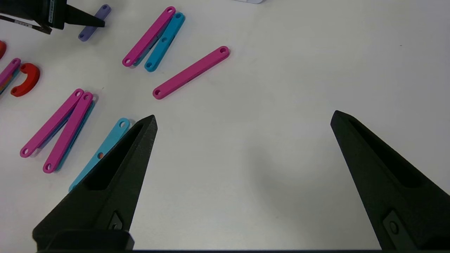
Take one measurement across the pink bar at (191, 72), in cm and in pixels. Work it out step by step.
Actual size ~ 12.8 cm
Opposite edges: (154, 96), (228, 49)
Size in pixels = sqrt((228 - 154)**2 + (96 - 49)**2) = 88 px
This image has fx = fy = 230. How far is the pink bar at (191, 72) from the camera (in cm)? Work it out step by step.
Depth = focal length * actual size / size in pixels = 230 * 12.8 / 88 = 33.5 cm
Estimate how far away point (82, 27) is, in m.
0.439
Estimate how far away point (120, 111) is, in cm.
34.0
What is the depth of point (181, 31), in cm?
37.6
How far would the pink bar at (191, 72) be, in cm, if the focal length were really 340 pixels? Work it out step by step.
Depth = focal length * actual size / size in pixels = 340 * 12.8 / 88 = 49.5 cm
